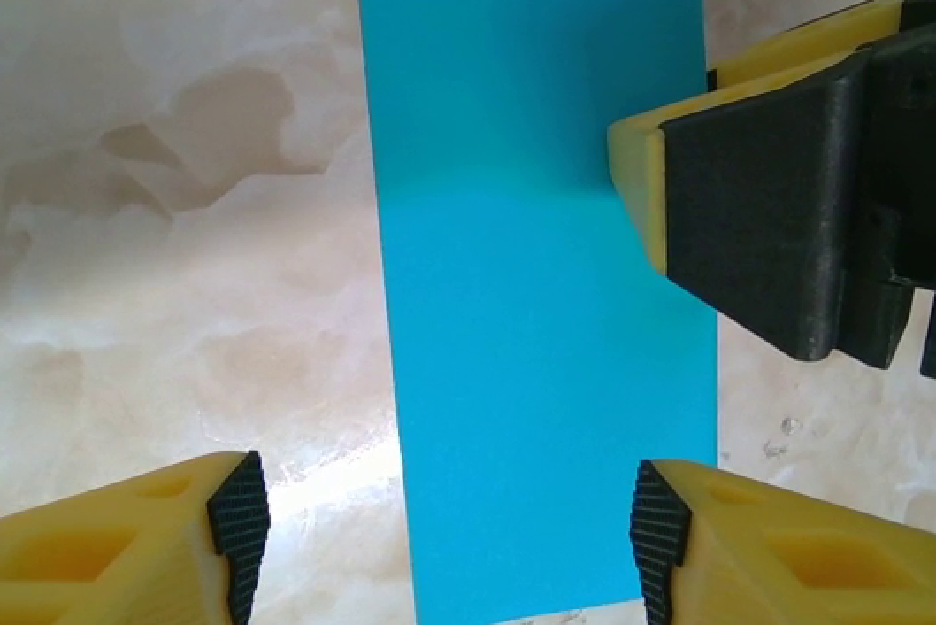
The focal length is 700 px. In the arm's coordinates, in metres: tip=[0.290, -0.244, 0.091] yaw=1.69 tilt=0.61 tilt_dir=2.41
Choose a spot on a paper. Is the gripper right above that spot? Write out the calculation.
Paper: at (533, 0)
Spot straight below the gripper: (296, 361)
Gap right in the image ≈ 0.061 m
Gap up in the image ≈ 0.088 m
Image right, in the arm's axes = (cos(yaw), sin(yaw)) = (cos(1.69), sin(1.69)) = (-0.119, 0.993)
Image up, in the arm's axes = (-sin(yaw), cos(yaw)) = (-0.993, -0.119)
Move = gap right * image right + gap up * image up = 0.061 * (-0.119, 0.993) + 0.088 * (-0.993, -0.119) = (-0.095, 0.050) m
Target = tip + move = (0.290, -0.244) + (-0.095, 0.050) = (0.195, -0.194) m
Distance to move = sqrt((-0.095)^2 + 0.050^2) = 0.107 m
Lined up (within 0.02 m)? 0.107 >= 0.02, so no
